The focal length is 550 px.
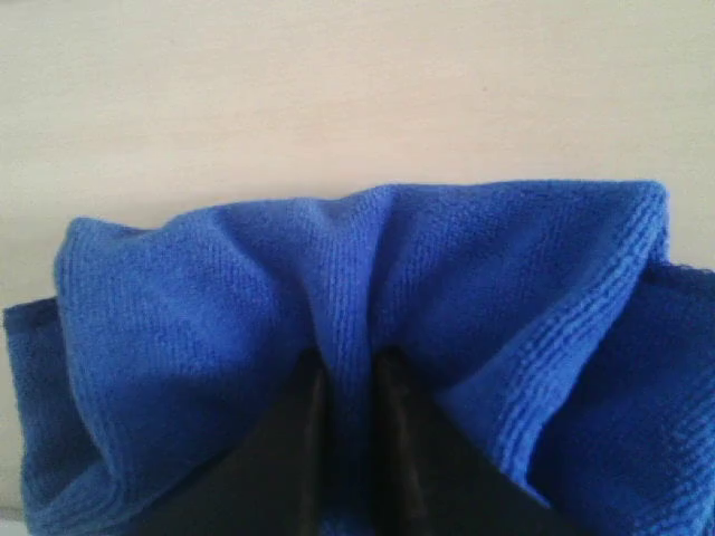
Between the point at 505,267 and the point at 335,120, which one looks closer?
the point at 505,267

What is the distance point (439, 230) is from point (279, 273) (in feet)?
0.113

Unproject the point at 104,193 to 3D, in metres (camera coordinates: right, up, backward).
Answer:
(-0.074, 0.015, -0.163)

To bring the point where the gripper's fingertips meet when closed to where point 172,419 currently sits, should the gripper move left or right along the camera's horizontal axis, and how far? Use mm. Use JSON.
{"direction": "left", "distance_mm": 34}

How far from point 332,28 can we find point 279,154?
39 mm

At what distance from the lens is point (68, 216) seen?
0.539ft

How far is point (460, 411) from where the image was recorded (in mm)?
94

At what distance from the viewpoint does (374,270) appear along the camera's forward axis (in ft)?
0.376

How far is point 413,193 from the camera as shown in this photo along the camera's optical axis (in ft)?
0.394

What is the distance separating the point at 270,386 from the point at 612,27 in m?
0.118

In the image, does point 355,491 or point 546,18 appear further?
point 546,18

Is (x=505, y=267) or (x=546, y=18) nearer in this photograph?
(x=505, y=267)

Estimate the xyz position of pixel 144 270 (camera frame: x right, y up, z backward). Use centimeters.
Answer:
(-4.2, -0.5, -11.0)

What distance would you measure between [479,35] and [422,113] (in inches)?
0.98

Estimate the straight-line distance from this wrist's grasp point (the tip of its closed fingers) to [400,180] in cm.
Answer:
5.5

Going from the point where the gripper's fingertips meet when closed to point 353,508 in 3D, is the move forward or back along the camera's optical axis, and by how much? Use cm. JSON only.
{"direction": "back", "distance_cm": 1.9}

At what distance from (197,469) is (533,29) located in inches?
5.05

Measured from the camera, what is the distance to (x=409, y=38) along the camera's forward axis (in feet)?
0.489

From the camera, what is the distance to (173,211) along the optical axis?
0.157 meters

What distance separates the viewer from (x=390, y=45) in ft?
0.491

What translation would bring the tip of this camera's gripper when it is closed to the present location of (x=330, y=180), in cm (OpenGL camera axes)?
(-0.6, 4.9, -2.7)

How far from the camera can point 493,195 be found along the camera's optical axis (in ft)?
0.370

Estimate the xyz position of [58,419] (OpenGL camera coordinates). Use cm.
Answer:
(-6.0, -3.5, -11.1)

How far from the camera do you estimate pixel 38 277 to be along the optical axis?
16.3cm
